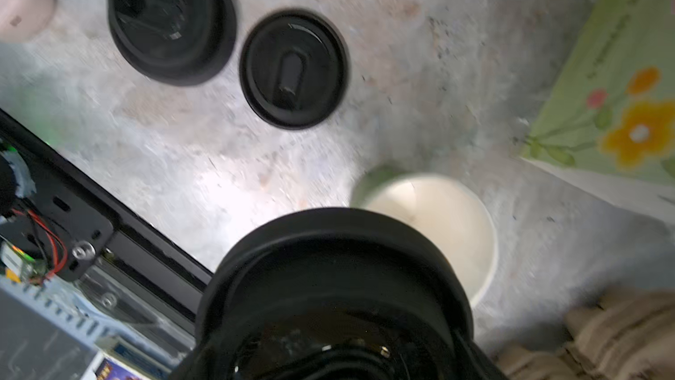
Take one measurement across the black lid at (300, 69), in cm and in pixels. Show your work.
Actual span ≈ 8.4 cm
Edges: (240, 65), (347, 73)
Apparent span = √((347 - 240)² + (73 - 65)²) = 107 px
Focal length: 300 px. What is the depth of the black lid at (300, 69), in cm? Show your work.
Depth = focal length · actual span / apparent span = 300 · 8.4 / 107 = 23.6 cm
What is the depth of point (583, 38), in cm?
25.3
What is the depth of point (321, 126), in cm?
26.1
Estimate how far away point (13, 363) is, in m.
0.284
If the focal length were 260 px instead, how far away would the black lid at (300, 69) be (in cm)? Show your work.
Depth = focal length · actual span / apparent span = 260 · 8.4 / 107 = 20.4 cm
